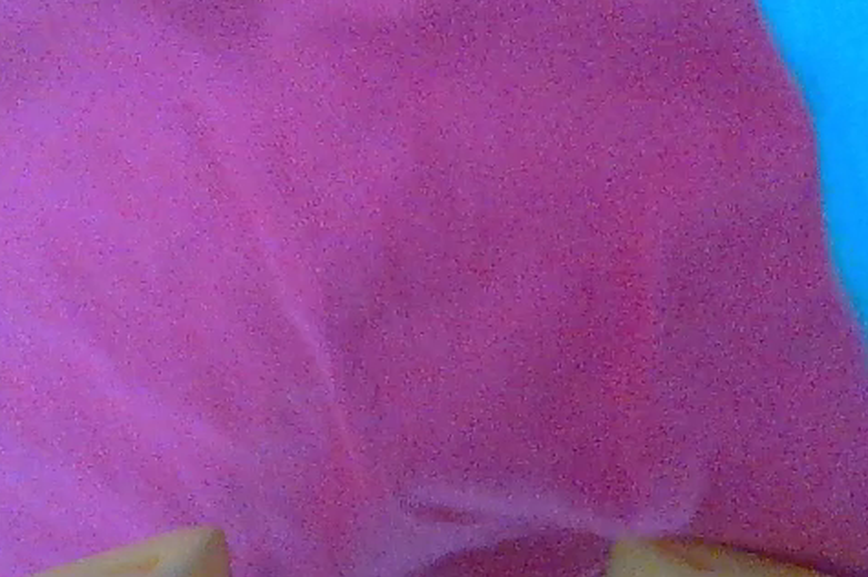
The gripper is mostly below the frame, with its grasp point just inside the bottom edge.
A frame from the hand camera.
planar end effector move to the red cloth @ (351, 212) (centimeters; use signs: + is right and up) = [-0.9, 4.2]
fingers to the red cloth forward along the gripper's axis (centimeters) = 1.6
